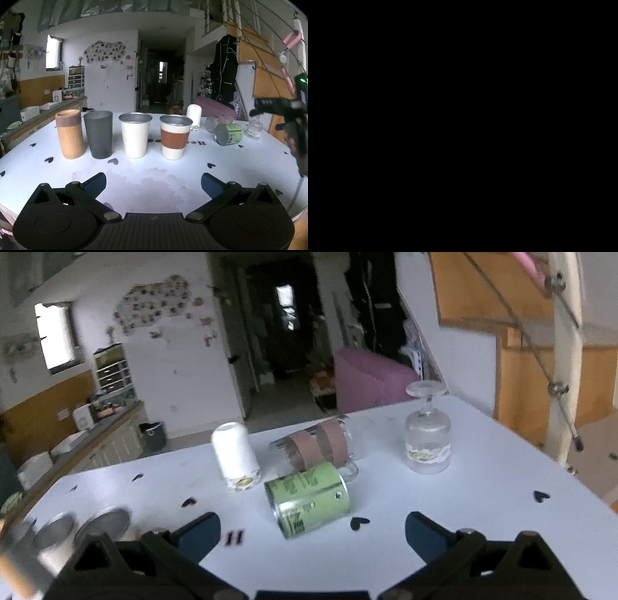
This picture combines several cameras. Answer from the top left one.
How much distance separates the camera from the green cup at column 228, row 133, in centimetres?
About 43.1 cm
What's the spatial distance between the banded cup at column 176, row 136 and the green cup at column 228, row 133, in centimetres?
About 21.6 cm
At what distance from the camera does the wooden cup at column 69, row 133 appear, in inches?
About 12.4 in
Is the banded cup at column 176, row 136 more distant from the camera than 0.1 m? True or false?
True
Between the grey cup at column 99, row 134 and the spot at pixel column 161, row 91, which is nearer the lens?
The grey cup at column 99, row 134
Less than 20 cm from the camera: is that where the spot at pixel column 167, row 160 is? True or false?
False
